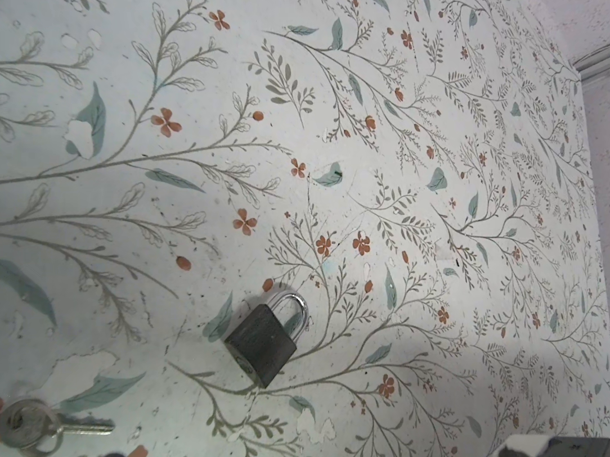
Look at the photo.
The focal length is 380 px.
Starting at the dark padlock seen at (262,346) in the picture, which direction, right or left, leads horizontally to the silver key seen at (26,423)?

left

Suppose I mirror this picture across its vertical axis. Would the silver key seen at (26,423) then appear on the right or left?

right

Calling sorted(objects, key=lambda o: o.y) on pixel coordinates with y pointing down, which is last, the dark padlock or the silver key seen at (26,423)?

the silver key

